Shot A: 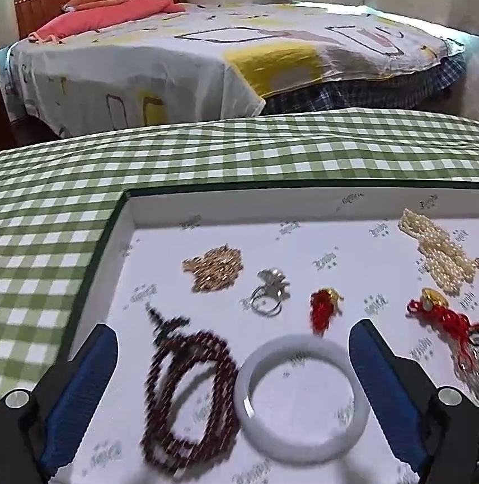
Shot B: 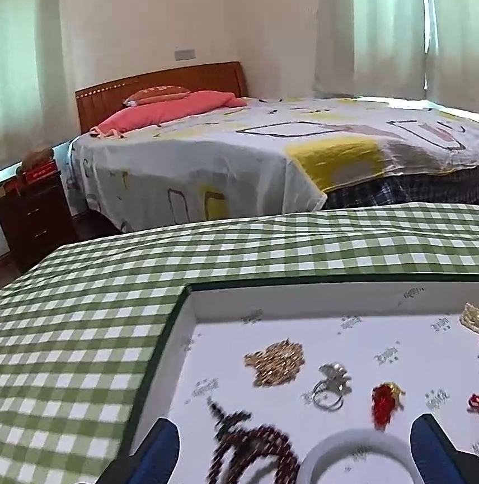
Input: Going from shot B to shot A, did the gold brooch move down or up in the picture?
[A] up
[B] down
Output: [A] up
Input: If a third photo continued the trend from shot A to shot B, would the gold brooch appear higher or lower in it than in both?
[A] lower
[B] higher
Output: [A] lower
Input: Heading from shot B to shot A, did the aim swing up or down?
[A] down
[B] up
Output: [A] down
